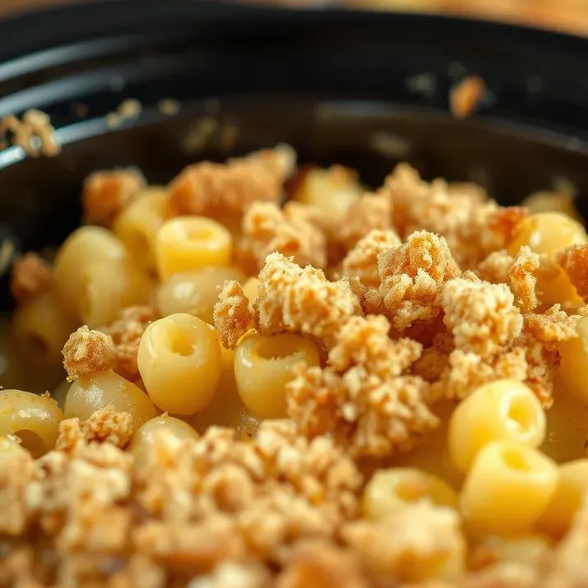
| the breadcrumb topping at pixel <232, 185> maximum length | 18 mm |
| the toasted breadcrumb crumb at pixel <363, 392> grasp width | 18 mm |
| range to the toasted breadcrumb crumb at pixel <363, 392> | 210 mm |
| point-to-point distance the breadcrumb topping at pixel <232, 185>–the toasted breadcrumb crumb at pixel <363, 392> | 54 mm |
